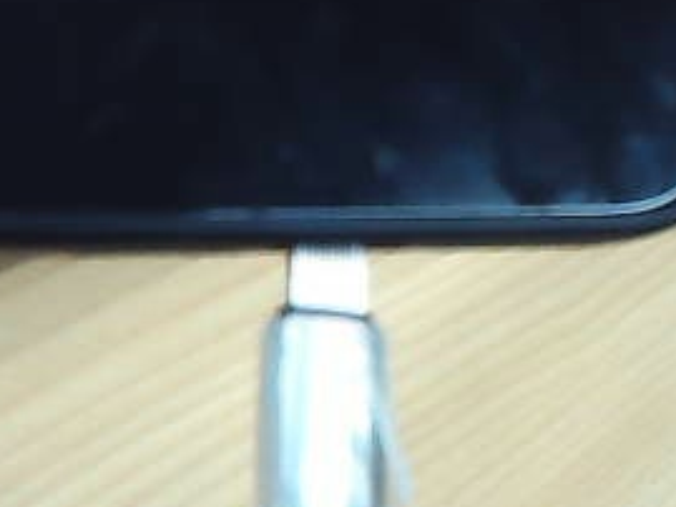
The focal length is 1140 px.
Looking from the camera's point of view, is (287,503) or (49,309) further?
(49,309)

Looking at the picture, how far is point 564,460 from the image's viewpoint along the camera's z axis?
217 mm

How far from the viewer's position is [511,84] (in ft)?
0.317

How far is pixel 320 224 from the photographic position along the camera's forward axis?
90mm

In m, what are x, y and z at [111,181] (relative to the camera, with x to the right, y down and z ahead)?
(-0.017, -0.005, 0.086)

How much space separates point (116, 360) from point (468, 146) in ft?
0.322

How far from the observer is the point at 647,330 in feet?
0.818

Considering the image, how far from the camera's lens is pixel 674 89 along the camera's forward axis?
101 mm

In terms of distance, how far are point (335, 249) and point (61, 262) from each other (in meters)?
0.101

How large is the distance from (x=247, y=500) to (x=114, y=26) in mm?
106

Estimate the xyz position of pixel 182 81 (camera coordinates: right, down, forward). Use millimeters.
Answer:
(-12, -13, 89)

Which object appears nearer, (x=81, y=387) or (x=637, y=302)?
(x=81, y=387)

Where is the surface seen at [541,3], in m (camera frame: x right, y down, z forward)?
(0.018, -0.022, 0.098)

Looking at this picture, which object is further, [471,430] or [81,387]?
[471,430]

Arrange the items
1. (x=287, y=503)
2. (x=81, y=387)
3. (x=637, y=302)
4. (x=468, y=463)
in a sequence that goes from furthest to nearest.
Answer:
1. (x=637, y=302)
2. (x=468, y=463)
3. (x=81, y=387)
4. (x=287, y=503)

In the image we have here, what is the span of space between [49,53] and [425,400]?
0.432 feet

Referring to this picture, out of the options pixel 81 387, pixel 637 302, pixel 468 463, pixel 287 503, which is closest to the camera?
pixel 287 503

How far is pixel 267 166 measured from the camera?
0.295 ft

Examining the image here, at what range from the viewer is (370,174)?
0.092 m

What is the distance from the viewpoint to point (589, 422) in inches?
8.86

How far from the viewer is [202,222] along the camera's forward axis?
0.088 meters
